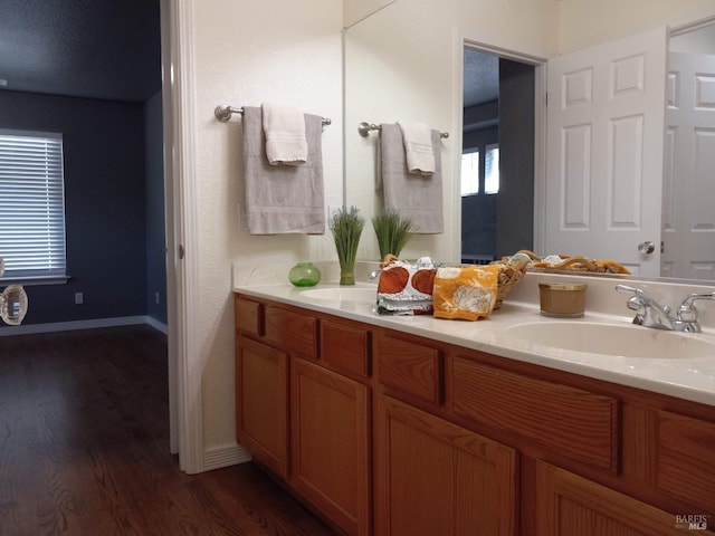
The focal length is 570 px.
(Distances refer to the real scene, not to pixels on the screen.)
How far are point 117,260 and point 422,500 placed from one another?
5.42 metres

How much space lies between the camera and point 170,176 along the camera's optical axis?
8.18 ft

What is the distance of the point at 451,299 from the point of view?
1480mm

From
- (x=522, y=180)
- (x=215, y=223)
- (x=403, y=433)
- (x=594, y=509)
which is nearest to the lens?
(x=594, y=509)

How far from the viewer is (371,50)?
8.40 ft

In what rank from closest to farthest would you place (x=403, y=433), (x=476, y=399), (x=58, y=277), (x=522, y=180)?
(x=476, y=399) < (x=403, y=433) < (x=522, y=180) < (x=58, y=277)

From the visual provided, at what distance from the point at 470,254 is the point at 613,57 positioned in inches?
30.3

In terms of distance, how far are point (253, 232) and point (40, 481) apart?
1282 millimetres

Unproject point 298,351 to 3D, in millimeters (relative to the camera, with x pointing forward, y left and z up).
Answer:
(1909, 195, -277)

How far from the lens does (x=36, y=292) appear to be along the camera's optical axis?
5625mm

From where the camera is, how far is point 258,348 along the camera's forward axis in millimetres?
2186

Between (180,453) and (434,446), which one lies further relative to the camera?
(180,453)

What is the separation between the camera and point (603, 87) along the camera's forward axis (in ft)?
5.05

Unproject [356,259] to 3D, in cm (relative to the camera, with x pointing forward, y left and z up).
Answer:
(262, 0, 4)

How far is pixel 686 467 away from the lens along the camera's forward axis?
82 centimetres

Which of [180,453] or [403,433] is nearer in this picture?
[403,433]

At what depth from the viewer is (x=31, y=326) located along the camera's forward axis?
564 cm

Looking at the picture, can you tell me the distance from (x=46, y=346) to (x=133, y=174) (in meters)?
2.00

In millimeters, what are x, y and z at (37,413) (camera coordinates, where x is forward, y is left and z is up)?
(3129, 1744, -795)

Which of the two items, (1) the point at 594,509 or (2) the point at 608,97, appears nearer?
(1) the point at 594,509

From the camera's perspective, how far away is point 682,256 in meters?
1.38

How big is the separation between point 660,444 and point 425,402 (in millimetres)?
578

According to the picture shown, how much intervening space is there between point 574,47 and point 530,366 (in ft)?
3.32
